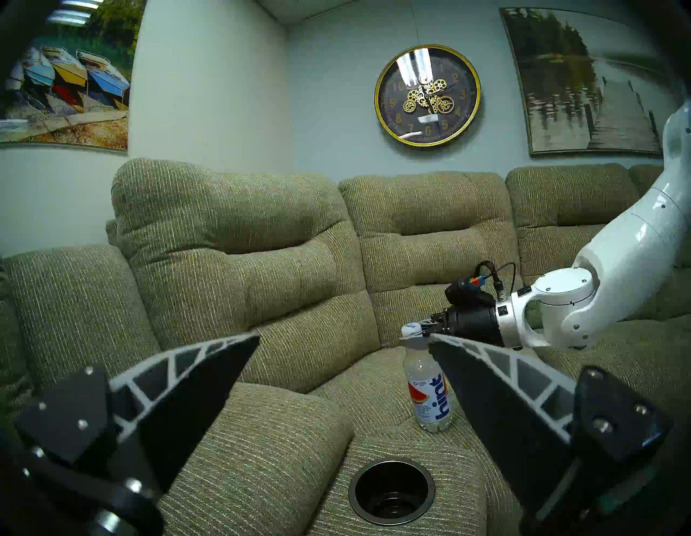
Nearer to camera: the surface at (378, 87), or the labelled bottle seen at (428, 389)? the labelled bottle seen at (428, 389)
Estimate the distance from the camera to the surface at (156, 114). 87.1 centimeters
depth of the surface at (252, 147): 138.9 centimeters
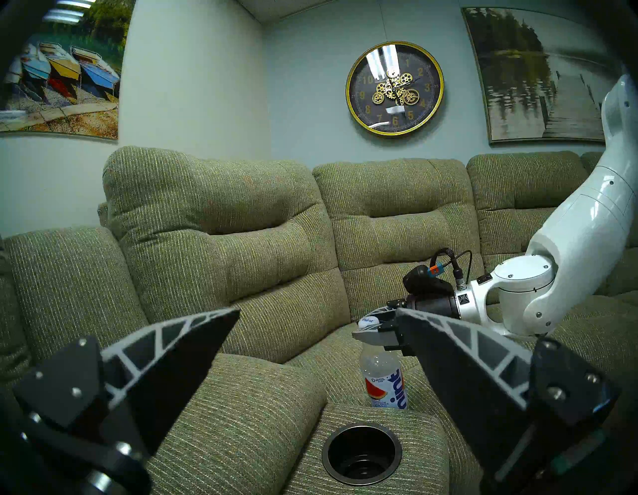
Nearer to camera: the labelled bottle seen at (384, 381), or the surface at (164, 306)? the labelled bottle seen at (384, 381)
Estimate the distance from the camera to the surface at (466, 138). 128.4 centimeters
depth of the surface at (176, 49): 98.1 centimeters
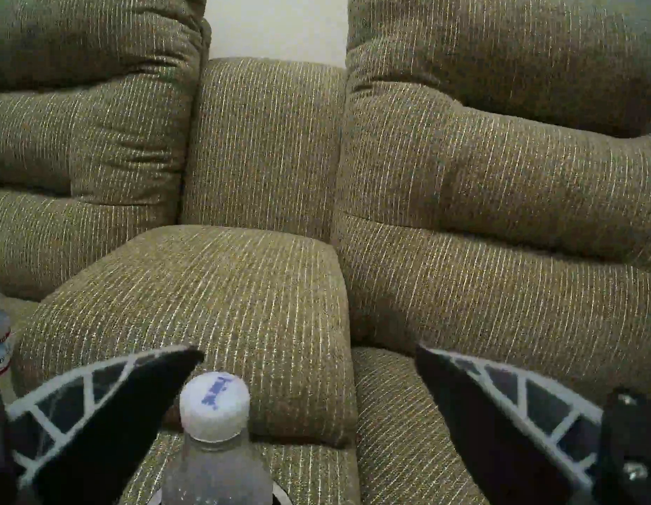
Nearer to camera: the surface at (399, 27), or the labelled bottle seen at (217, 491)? the labelled bottle seen at (217, 491)
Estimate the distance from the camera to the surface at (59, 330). 26.0 centimeters
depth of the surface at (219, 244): 44.6 centimeters
